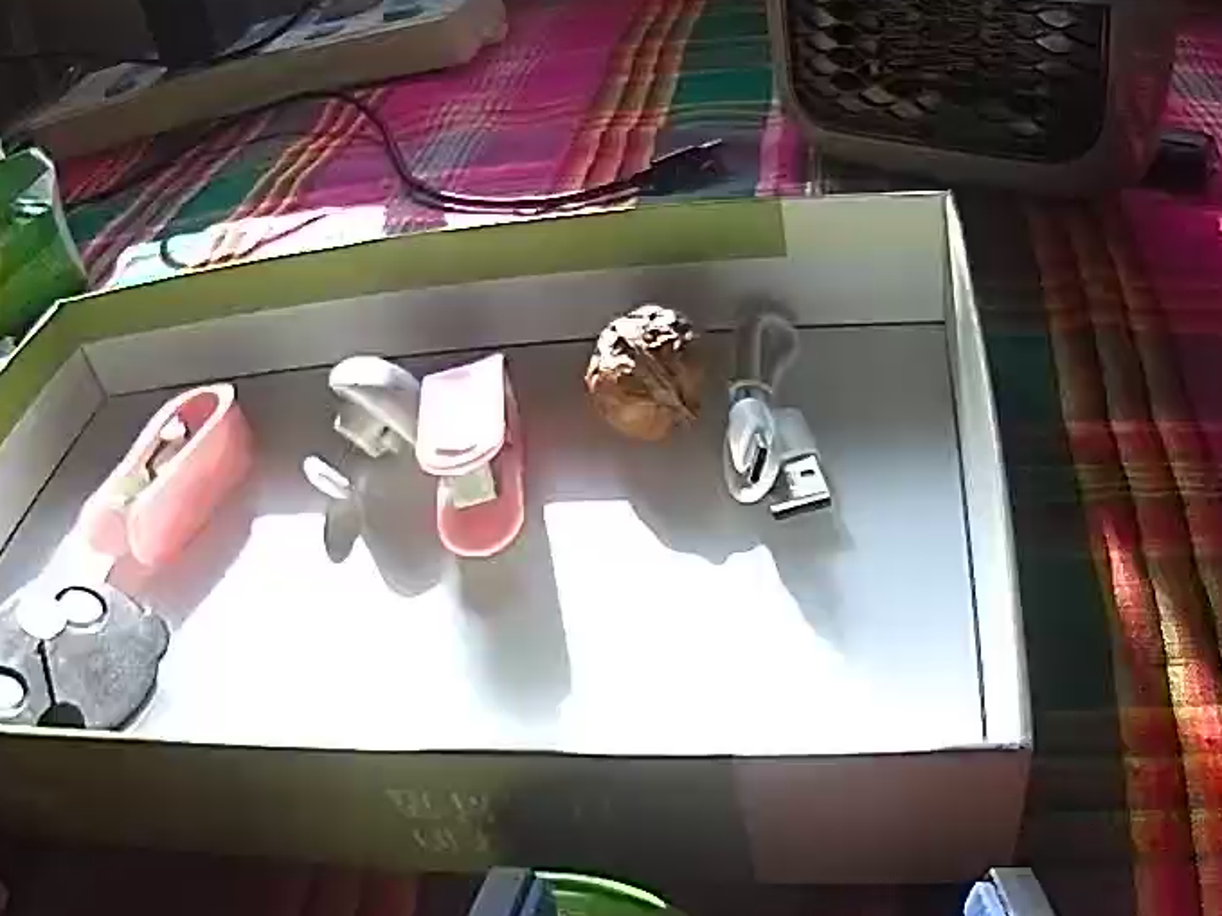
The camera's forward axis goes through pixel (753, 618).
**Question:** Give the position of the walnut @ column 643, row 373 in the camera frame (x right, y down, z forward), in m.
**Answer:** (-0.021, -0.049, 0.216)

